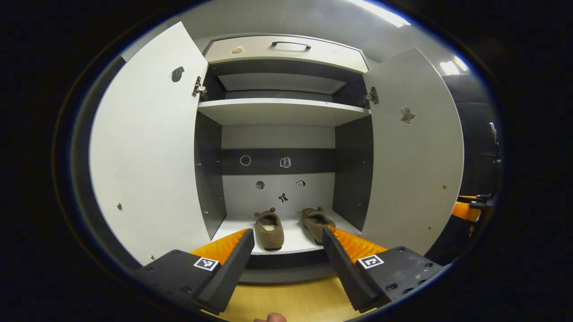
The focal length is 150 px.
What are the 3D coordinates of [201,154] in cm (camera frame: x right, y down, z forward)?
(-24.0, -2.5, 35.6)

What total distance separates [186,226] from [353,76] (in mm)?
687

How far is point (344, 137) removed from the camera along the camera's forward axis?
53.7 cm

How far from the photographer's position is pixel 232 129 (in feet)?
1.823

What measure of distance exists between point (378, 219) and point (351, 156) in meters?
0.273

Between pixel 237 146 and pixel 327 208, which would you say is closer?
pixel 237 146

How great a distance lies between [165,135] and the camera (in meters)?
0.173

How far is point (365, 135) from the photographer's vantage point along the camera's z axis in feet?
1.305

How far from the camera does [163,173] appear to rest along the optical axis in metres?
0.169

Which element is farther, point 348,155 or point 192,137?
point 348,155

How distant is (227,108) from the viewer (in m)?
0.341

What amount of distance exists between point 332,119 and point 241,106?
12.43 inches

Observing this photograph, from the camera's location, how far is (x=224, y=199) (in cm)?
55.9

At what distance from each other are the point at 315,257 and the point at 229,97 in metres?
0.870

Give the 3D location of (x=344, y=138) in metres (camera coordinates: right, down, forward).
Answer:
(0.233, -0.110, 0.533)

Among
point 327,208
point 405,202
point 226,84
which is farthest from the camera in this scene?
point 327,208

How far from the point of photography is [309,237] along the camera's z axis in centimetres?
40.7
